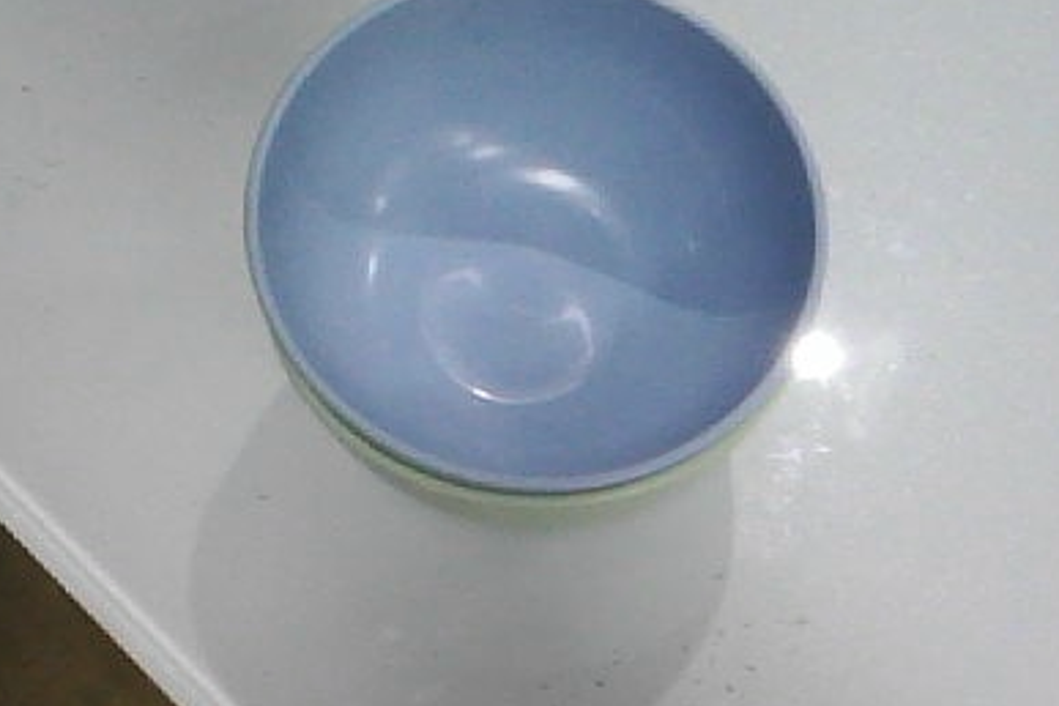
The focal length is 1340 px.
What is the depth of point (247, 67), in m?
0.445
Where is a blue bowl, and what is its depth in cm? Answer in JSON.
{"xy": [532, 220], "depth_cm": 38.1}
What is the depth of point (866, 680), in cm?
34.6
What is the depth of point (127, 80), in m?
0.443
